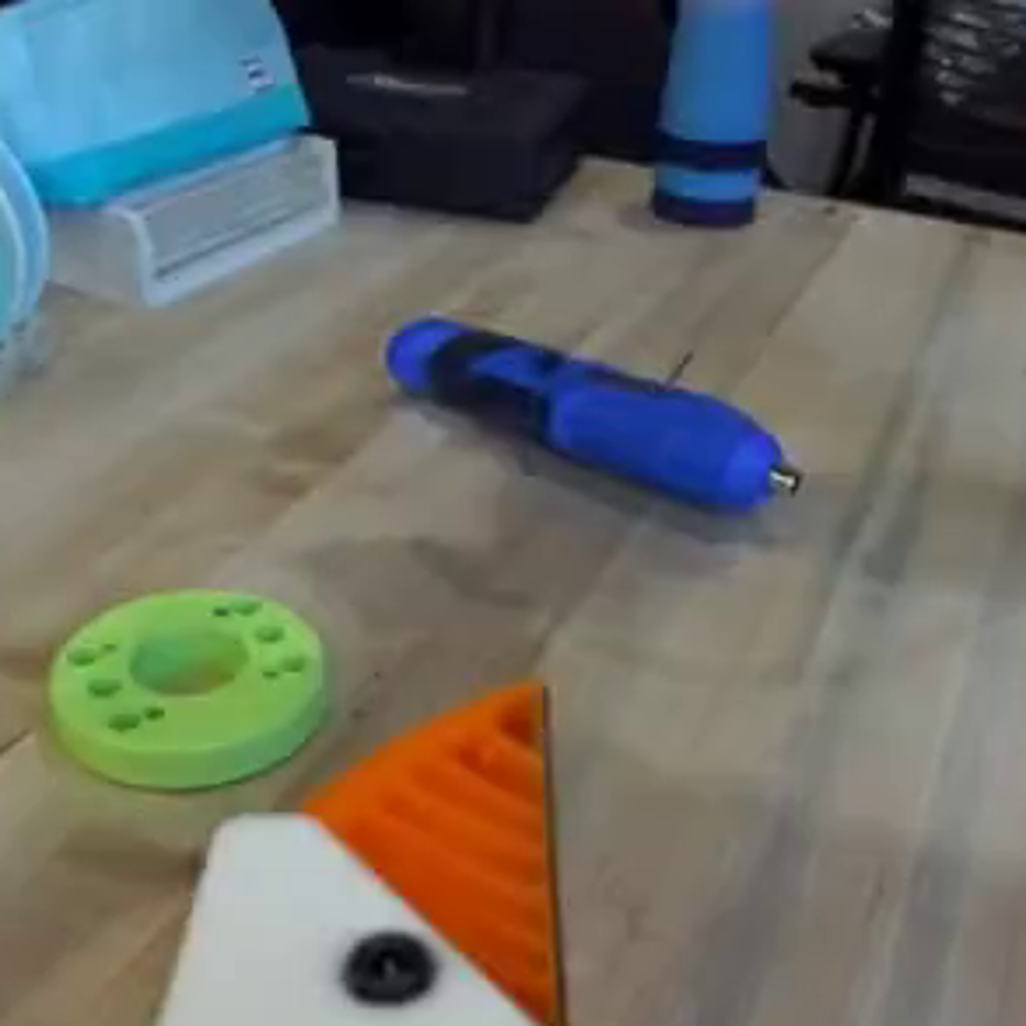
The lime-green disc at <194, 670> measures 8.7 cm across.
